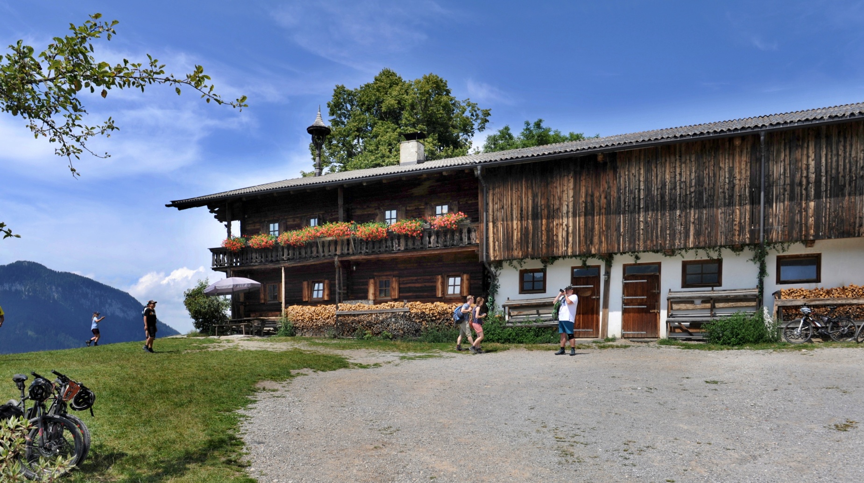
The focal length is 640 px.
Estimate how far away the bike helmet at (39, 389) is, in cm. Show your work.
Opposite edges: (42, 376), (42, 402)
Physical size ≈ 28.9 cm
Size in the image = 402 − 376 = 26 px
Depth = focal length × physical size / size in the image = 640 × 28.9 / 26 = 711.4 cm
